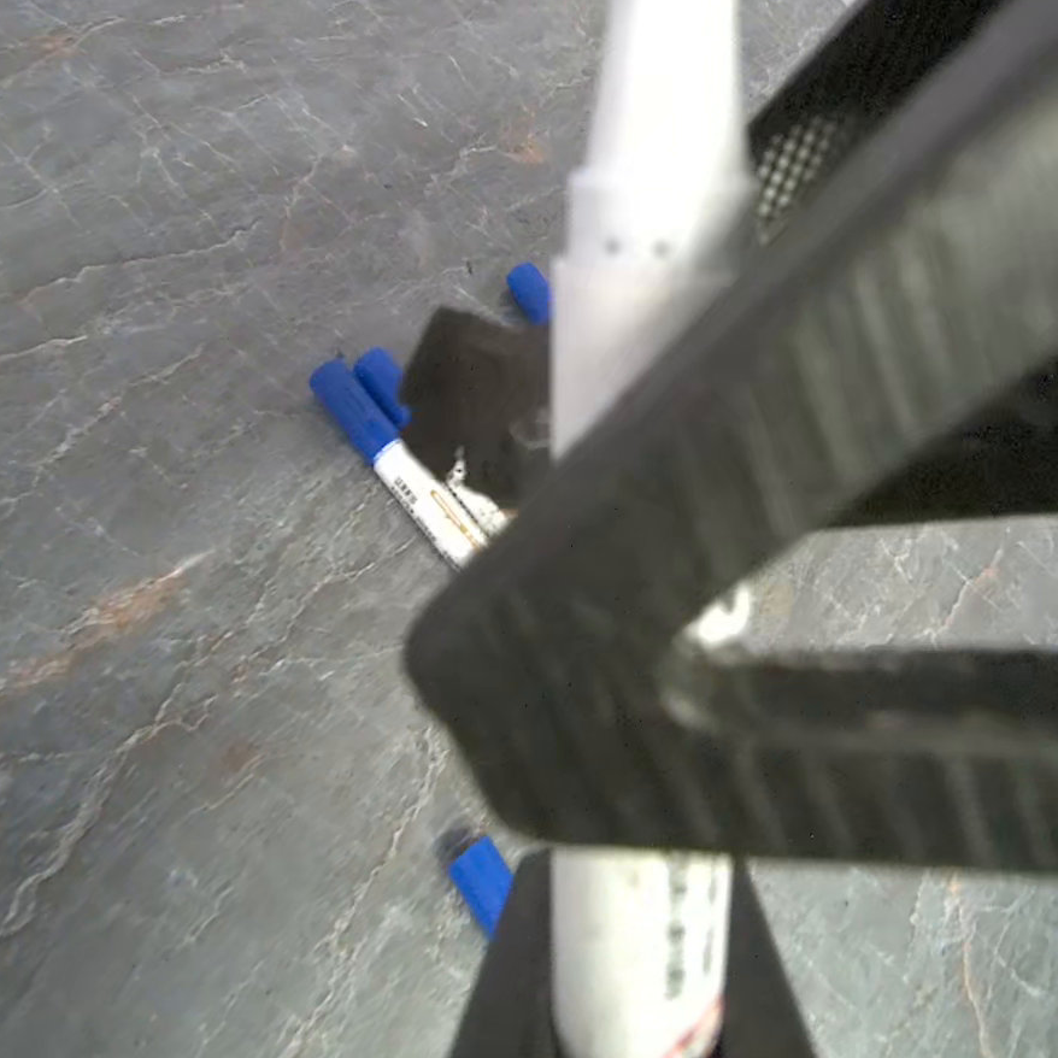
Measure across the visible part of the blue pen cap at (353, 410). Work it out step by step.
Actual span ≈ 3.3 cm
Endpoints: (321, 366), (382, 450)
Span in pixels = sqrt((382 - 321)^2 + (450 - 366)^2) = 104 px
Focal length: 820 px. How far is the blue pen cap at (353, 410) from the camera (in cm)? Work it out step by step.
Depth = focal length * actual span / span in pixels = 820 * 3.3 / 104 = 26.0 cm
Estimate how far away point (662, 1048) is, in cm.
6.1
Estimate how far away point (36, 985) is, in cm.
18.1
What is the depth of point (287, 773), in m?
0.22
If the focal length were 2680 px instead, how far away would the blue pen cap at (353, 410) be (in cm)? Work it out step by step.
Depth = focal length * actual span / span in pixels = 2680 * 3.3 / 104 = 85.0 cm
